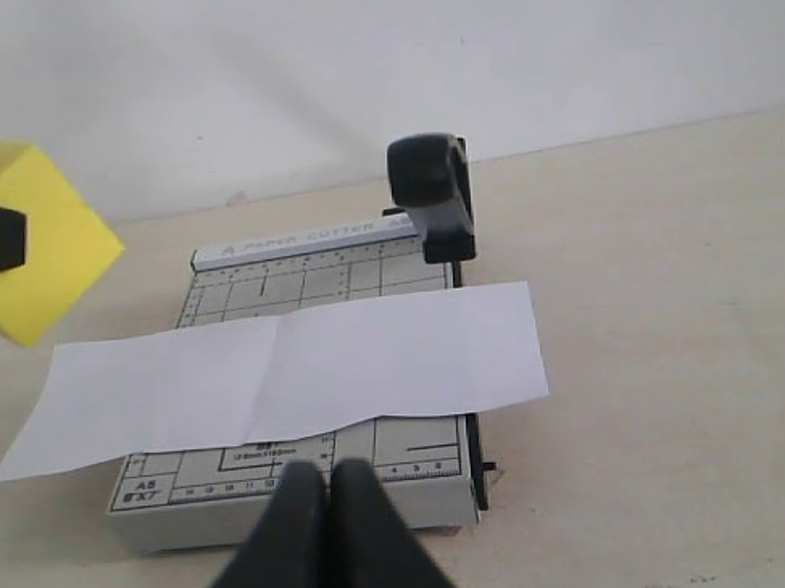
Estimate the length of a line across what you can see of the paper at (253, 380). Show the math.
True size ≈ 29.3 cm
Edge pixels: (31, 414), (536, 338)
Apparent size = √((536 − 31)² + (414 − 338)²) = 511 px
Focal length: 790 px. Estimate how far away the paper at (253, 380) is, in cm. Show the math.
Depth = focal length × true size / apparent size = 790 × 29.3 / 511 = 45.3 cm
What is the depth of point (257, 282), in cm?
52.0
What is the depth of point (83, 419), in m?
0.456
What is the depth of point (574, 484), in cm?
38.2
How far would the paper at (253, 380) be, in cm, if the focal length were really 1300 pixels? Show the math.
Depth = focal length × true size / apparent size = 1300 × 29.3 / 511 = 74.5 cm
